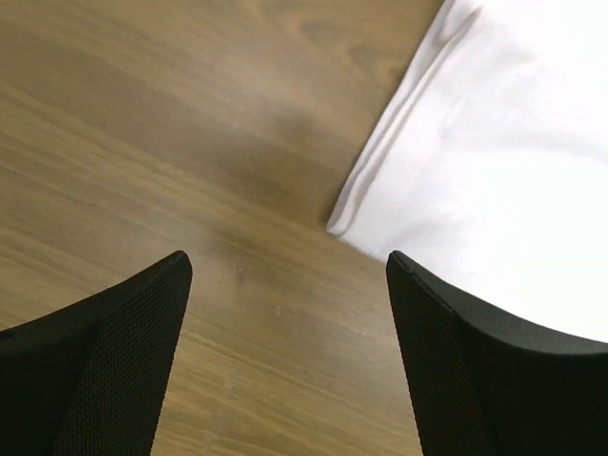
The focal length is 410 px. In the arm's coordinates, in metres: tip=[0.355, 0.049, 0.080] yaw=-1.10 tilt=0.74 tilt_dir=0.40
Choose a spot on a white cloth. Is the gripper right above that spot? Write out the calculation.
White cloth: at (493, 173)
Where the gripper would land: (283, 227)
Gap right in the image ~ 0.108 m
Gap up in the image ~ 0.028 m
Image right, in the arm's axes = (cos(yaw), sin(yaw)) = (cos(-1.10), sin(-1.10)) = (0.454, -0.891)
Image up, in the arm's axes = (-sin(yaw), cos(yaw)) = (0.891, 0.454)
Move = gap right * image right + gap up * image up = 0.108 * (0.454, -0.891) + 0.028 * (0.891, 0.454) = (0.074, -0.084) m
New position = tip + move = (0.355, 0.049) + (0.074, -0.084) = (0.429, -0.035) m
Length of the move = sqrt(0.074**2 + (-0.084)**2) = 0.112 m
Lined up (within 0.02 m)? 0.112 >= 0.02, so no
